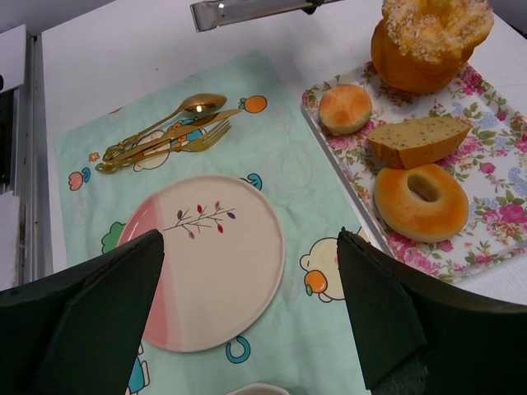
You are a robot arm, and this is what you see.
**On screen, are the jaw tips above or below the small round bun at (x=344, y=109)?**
below

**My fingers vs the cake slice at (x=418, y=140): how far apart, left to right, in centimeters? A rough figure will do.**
right by 17 centimeters

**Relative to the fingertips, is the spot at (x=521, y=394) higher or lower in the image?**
lower

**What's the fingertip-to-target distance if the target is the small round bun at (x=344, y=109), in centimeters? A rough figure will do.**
29 centimeters

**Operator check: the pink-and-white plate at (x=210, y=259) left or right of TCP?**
left

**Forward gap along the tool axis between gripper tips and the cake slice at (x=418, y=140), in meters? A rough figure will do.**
0.18 meters

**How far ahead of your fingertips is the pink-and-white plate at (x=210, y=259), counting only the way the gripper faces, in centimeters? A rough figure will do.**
10 centimeters

